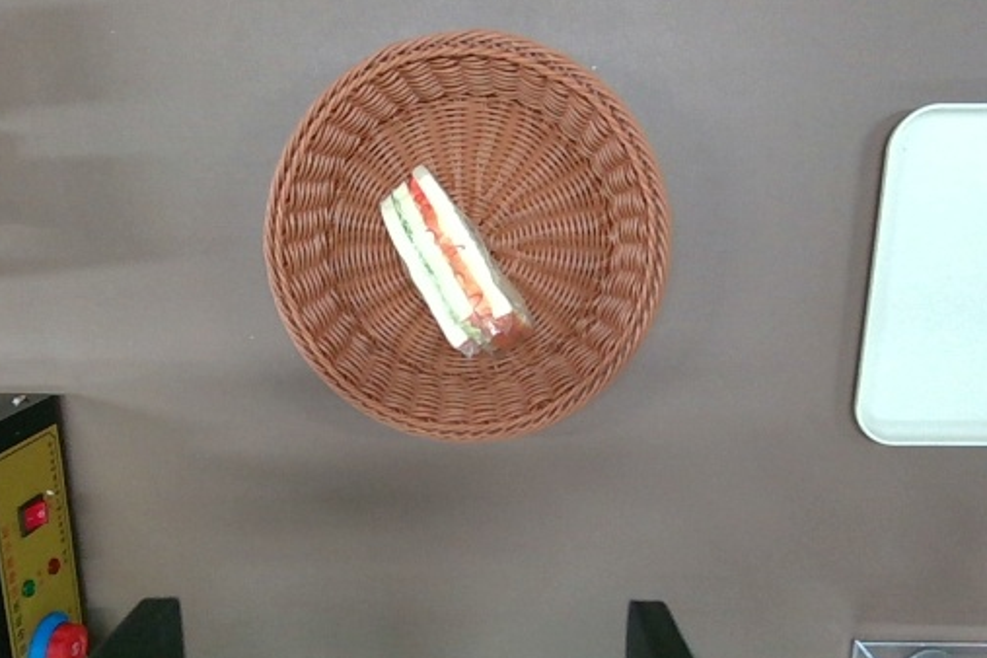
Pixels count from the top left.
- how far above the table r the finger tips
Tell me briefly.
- The fingertips are 46.2 centimeters off the table.
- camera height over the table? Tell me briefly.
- The lens's height over the table is 60.8 centimeters.
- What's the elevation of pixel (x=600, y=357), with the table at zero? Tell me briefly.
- Pixel (x=600, y=357) is 4.6 centimeters above the table.
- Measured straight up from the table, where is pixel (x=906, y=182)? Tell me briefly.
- Relative to the table, the height of pixel (x=906, y=182) is 0.0 centimeters.
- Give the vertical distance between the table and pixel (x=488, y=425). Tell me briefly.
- Relative to the table, the height of pixel (x=488, y=425) is 5.0 centimeters.
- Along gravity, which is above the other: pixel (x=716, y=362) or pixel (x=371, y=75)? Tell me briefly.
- Of pixel (x=716, y=362) and pixel (x=371, y=75), pixel (x=371, y=75) is higher.
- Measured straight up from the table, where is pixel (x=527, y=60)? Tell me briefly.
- Relative to the table, the height of pixel (x=527, y=60) is 5.8 centimeters.
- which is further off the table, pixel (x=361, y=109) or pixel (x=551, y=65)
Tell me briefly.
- Of pixel (x=361, y=109) and pixel (x=551, y=65), pixel (x=551, y=65) is higher.
